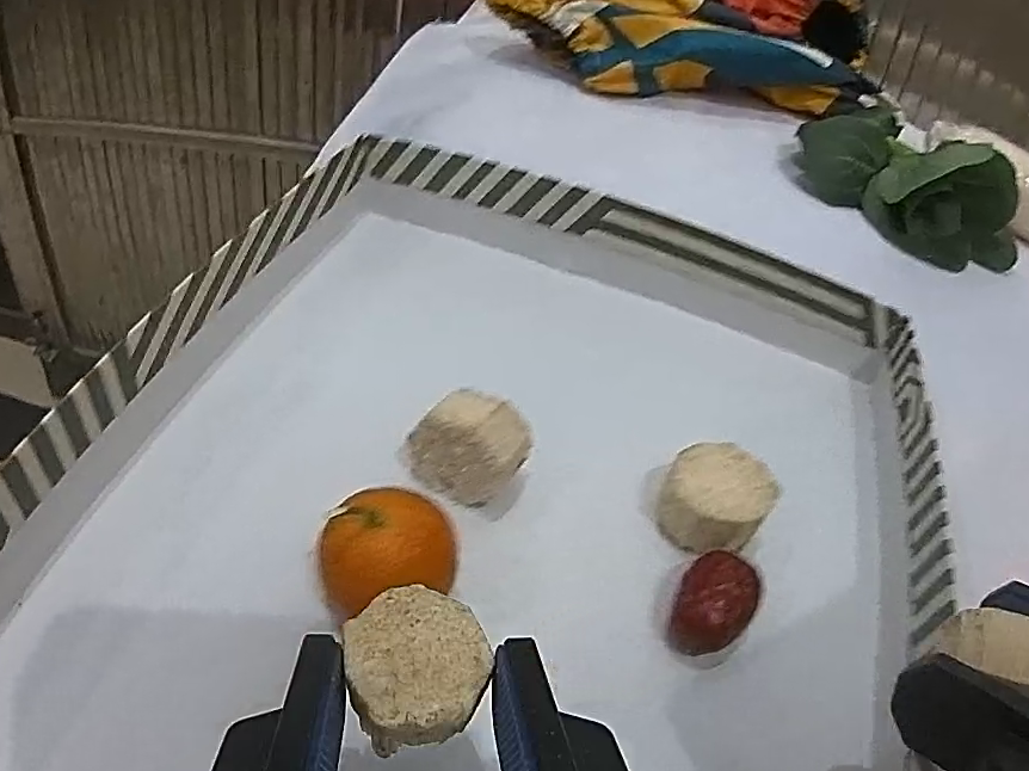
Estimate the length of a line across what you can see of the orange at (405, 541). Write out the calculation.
Actual size ≈ 3.2 cm
Opposite edges: (317, 566), (456, 528)
Apparent size = √((456 - 317)² + (566 - 528)²) = 144 px
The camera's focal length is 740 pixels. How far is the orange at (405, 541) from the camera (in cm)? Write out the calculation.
Depth = focal length · actual size / apparent size = 740 · 3.2 / 144 = 16.4 cm
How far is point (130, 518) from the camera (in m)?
0.188
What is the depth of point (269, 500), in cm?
19.6
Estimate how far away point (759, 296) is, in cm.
24.6
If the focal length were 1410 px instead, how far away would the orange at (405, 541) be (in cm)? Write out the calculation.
Depth = focal length · actual size / apparent size = 1410 · 3.2 / 144 = 31.3 cm
